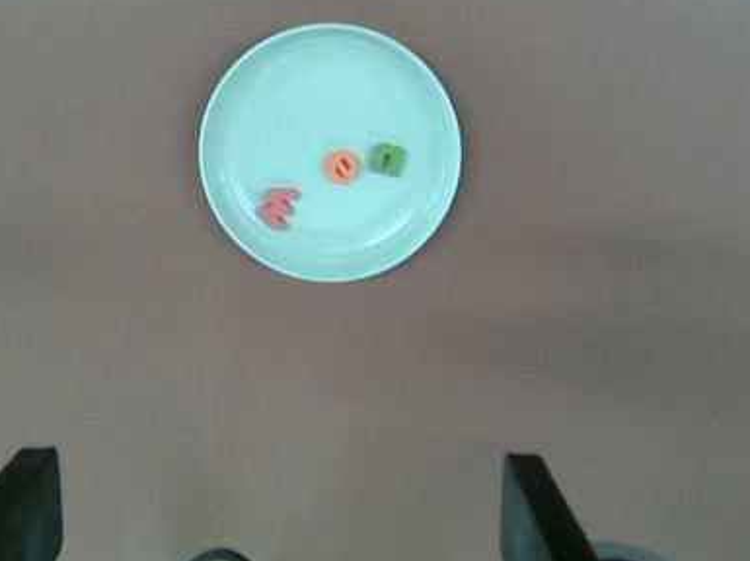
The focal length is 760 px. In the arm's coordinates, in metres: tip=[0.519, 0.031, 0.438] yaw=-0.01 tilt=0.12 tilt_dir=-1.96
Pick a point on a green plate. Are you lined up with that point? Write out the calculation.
Green plate: pixel (293, 96)
Going straight down, the gripper lands at: (341, 148)
Gap right in the image ≈ -0.036 m
Gap up in the image ≈ 0.041 m
Image right, in the arm's axes = (cos(yaw), sin(yaw)) = (cos(-0.01), sin(-0.01)) = (1.000, -0.010)
Image up, in the arm's axes = (-sin(yaw), cos(yaw)) = (0.010, 1.000)
Move = gap right × image right + gap up × image up = -0.036 × (1.000, -0.010) + 0.041 × (0.010, 1.000) = (-0.036, 0.041) m
Target = tip + move = (0.519, 0.031) + (-0.036, 0.041) = (0.483, 0.072) m
Distance to move = √((-0.036)² + 0.041²) = 0.055 m
Lined up (within 0.02 m)? 0.055 ≥ 0.02, so no
